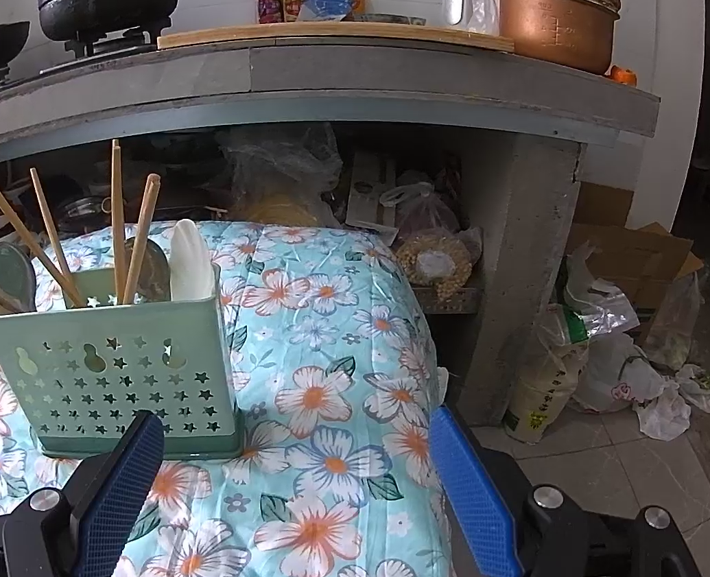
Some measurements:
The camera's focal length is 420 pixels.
More than 130 cm between the camera and the cardboard box at column 634, row 265? (yes/no)
No
Find out if the point at column 350, row 293 is farther than 30 cm from the camera
(yes/no)
Yes
please estimate depth for the point at column 506, row 68
Answer in cm. Tell me briefly.
Around 47.7 cm.
